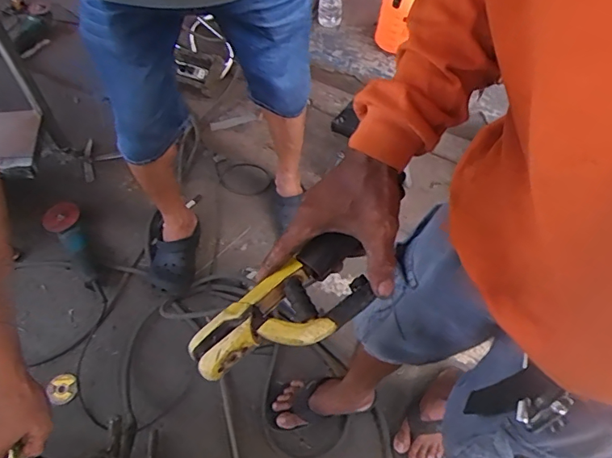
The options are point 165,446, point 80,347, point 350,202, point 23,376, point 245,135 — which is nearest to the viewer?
point 350,202

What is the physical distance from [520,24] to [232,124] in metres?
1.397

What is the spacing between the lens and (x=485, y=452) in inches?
24.05

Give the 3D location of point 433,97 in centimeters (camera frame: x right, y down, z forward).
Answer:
(10.5, -10.8, 39.2)

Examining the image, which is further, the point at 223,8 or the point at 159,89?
the point at 159,89

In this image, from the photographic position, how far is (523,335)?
43.2cm

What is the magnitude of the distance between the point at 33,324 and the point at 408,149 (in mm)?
1070

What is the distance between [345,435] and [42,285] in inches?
32.42

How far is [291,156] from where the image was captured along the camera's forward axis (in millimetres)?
1212

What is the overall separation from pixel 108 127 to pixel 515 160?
1.351 meters

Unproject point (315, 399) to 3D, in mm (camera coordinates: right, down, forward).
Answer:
(20, 366, 1024)

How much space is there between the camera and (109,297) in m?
1.195

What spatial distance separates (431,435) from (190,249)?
70.1 cm

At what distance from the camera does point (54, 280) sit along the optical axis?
121.1 centimetres

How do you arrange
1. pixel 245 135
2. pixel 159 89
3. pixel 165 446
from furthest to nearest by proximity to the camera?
pixel 245 135, pixel 165 446, pixel 159 89

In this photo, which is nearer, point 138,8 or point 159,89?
point 138,8

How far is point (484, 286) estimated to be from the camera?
463 mm

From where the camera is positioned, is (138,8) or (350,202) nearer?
(350,202)

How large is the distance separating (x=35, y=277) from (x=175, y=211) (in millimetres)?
391

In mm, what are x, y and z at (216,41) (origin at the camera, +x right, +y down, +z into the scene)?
(-329, -693, 1765)

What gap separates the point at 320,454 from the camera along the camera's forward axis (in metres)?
1.015

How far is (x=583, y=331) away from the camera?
389mm

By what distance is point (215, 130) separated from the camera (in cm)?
159.9
